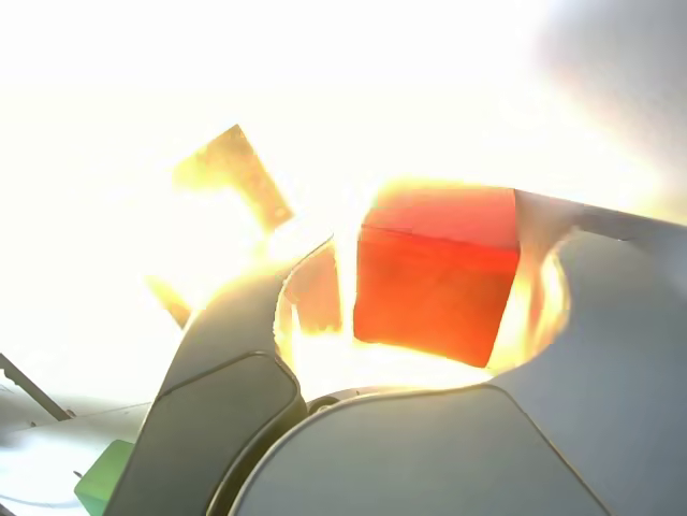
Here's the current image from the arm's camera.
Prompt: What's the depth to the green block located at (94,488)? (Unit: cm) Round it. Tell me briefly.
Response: The depth is 28 centimetres.

